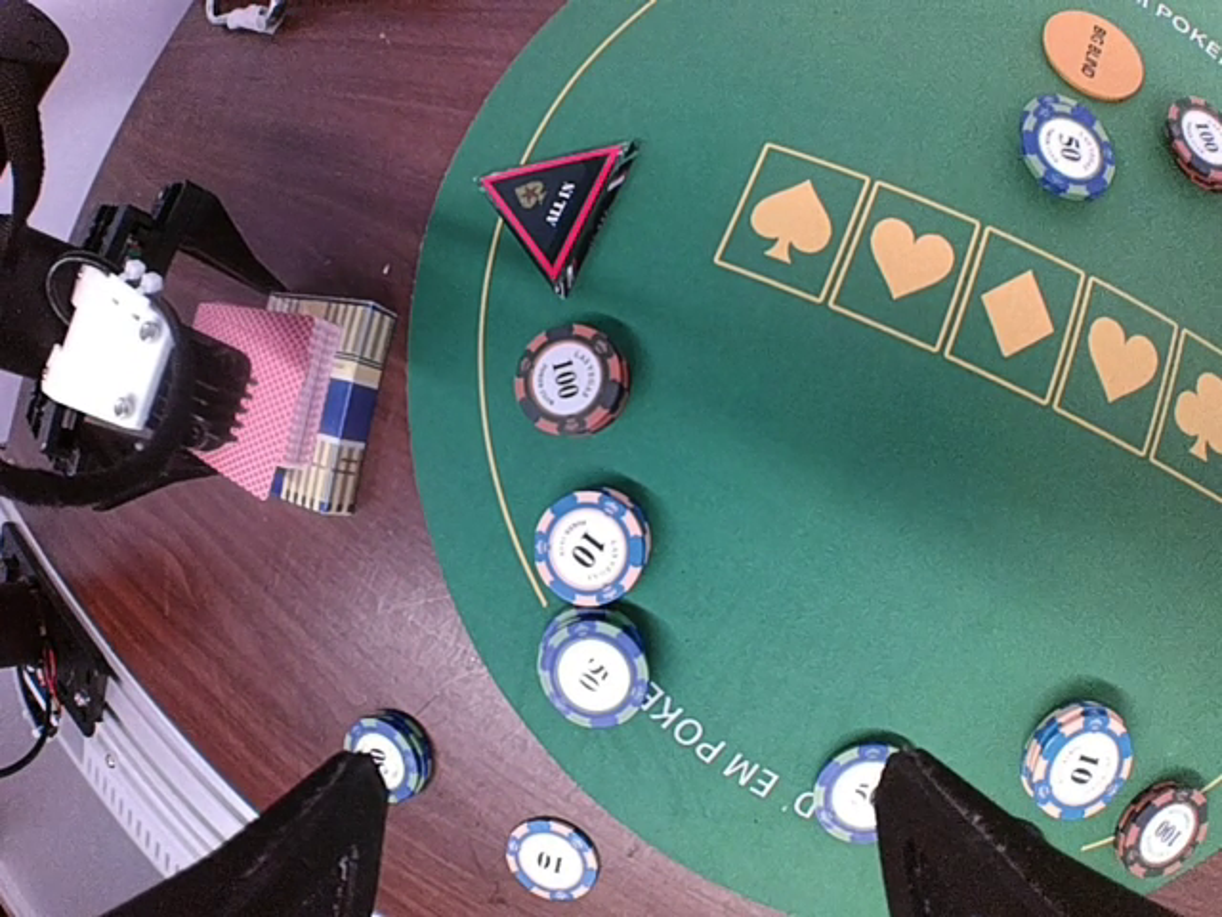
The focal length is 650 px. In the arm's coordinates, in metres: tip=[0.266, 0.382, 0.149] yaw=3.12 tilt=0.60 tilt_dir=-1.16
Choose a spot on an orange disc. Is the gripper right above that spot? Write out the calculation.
Orange disc: at (1095, 54)
Going straight down, the gripper lands at: (735, 652)
Offset right in the image ~ 0.178 m
Offset up in the image ~ 0.232 m
Image right, in the arm's axes = (cos(yaw), sin(yaw)) = (cos(3.12), sin(3.12)) = (-1.000, 0.022)
Image up, in the arm's axes = (-sin(yaw), cos(yaw)) = (-0.022, -1.000)
Move = offset right * image right + offset up * image up = 0.178 * (-1.000, 0.022) + 0.232 * (-0.022, -1.000) = (-0.183, -0.228) m
Goal = tip + move = (0.266, 0.382) + (-0.183, -0.228) = (0.083, 0.154) m
Length of the move = sqrt((-0.183)**2 + (-0.228)**2) = 0.292 m
Lined up (within 0.02 m)? 0.292 >= 0.02, so no
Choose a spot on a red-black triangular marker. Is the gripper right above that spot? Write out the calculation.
Red-black triangular marker: at (560, 191)
Going straight down, the gripper lands at: (735, 652)
Offset right in the image ~ -0.058 m
Offset up in the image ~ 0.174 m
Image right, in the arm's axes = (cos(yaw), sin(yaw)) = (cos(3.12), sin(3.12)) = (-1.000, 0.022)
Image up, in the arm's axes = (-sin(yaw), cos(yaw)) = (-0.022, -1.000)
Move = offset right * image right + offset up * image up = -0.058 * (-1.000, 0.022) + 0.174 * (-0.022, -1.000) = (0.054, -0.175) m
Goal = tip + move = (0.266, 0.382) + (0.054, -0.175) = (0.320, 0.207) m
Length of the move = sqrt(0.054**2 + (-0.175)**2) = 0.183 m
Lined up (within 0.02 m)? 0.183 >= 0.02, so no
